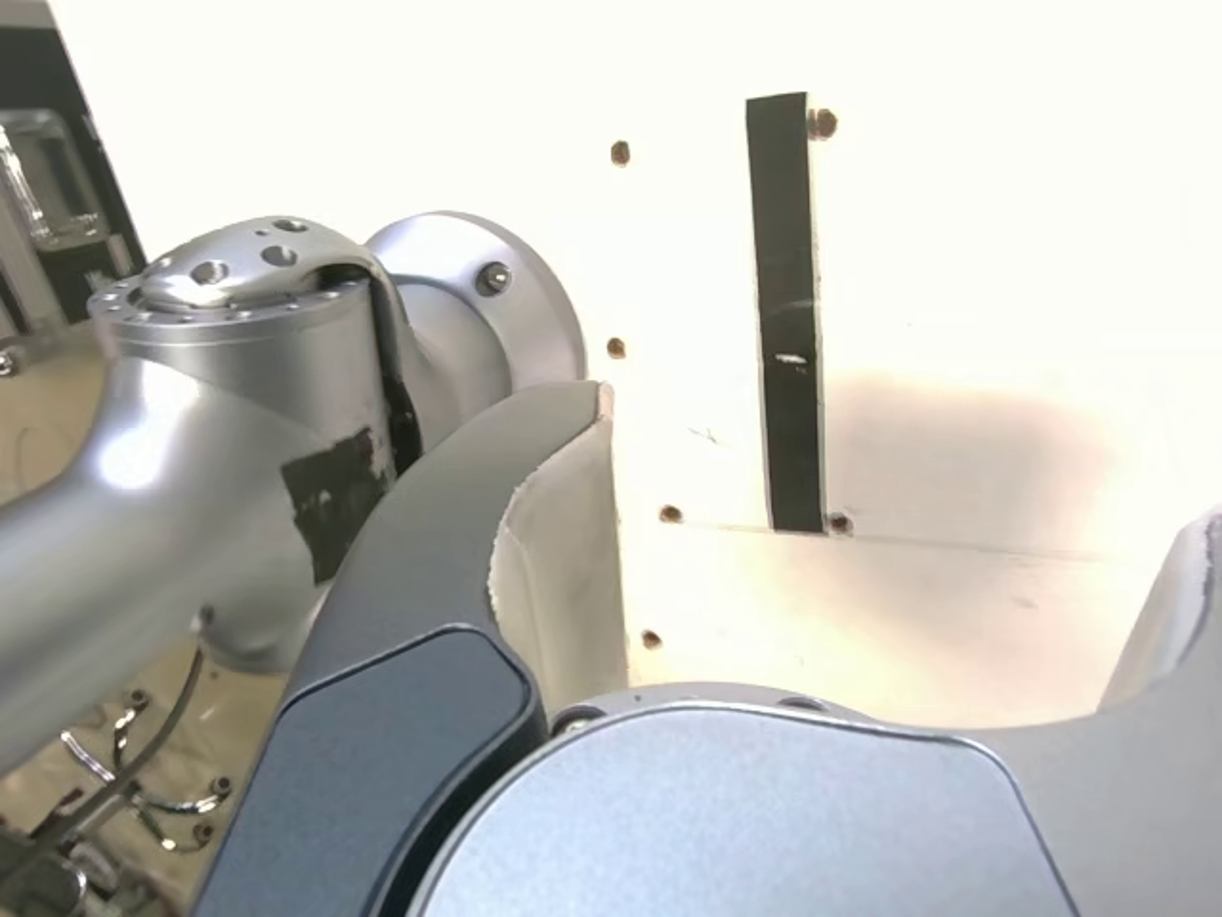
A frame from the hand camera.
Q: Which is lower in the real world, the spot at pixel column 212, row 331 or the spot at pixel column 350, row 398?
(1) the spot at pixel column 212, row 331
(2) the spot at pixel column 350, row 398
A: (2)
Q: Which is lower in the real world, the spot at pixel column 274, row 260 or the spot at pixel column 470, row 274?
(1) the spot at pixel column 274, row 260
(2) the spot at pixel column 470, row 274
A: (2)
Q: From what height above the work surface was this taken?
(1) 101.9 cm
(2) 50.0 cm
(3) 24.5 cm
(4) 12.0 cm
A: (3)
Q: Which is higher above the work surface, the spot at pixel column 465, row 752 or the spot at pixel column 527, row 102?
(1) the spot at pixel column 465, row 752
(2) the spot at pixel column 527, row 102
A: (1)
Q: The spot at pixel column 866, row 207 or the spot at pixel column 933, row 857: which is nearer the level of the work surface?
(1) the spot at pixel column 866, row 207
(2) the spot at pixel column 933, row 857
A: (1)
